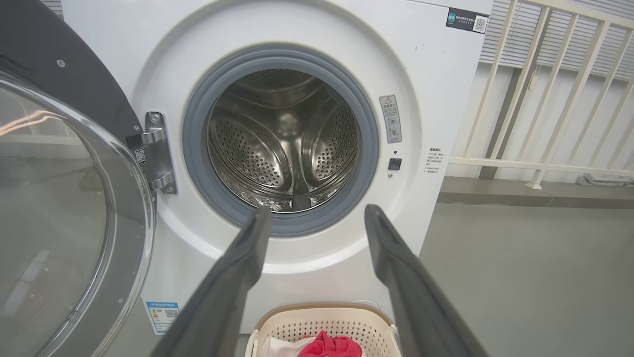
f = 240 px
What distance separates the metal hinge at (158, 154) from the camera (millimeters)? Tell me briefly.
The metal hinge at (158, 154) sits 369 millimeters from the camera.

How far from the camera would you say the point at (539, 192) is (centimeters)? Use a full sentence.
From the lens, the point at (539, 192) is about 142.3 centimeters away.

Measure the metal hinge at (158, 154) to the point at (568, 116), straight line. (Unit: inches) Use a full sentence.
Taking depth into account, the metal hinge at (158, 154) and the point at (568, 116) are 76.2 inches apart.

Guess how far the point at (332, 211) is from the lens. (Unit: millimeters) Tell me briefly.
The point at (332, 211) sits 468 millimeters from the camera.

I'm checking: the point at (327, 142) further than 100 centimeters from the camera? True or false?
False

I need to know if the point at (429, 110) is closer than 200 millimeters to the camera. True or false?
False

